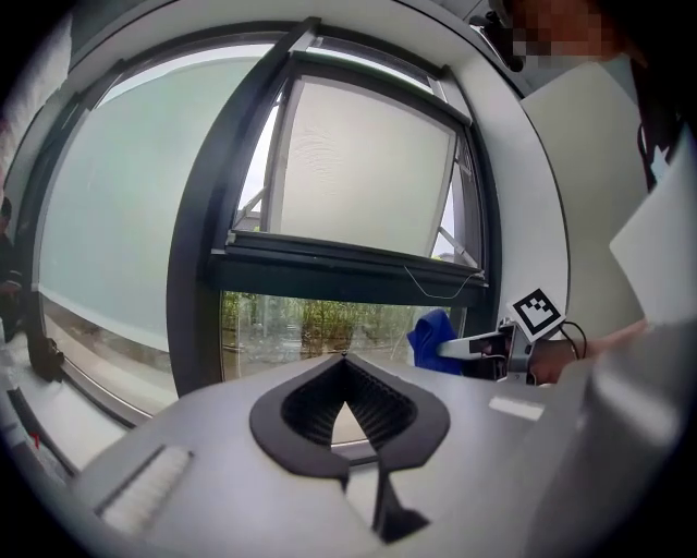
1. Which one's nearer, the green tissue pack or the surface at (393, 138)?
No green tissue pack in view.
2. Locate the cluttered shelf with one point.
Can't see any cluttered shelf.
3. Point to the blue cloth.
(432, 338)
